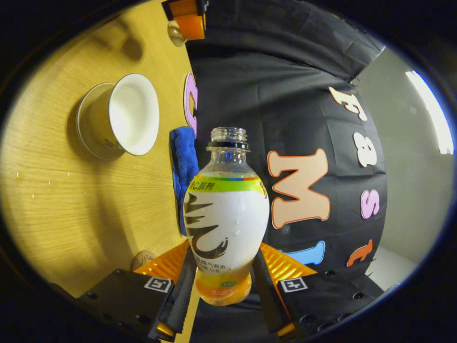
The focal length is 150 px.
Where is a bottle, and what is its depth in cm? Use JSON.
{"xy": [224, 199], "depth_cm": 8.2}
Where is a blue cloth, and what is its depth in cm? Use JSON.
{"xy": [184, 167], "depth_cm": 47.2}
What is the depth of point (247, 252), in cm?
9.1
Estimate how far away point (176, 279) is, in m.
0.07
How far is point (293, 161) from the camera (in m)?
0.71
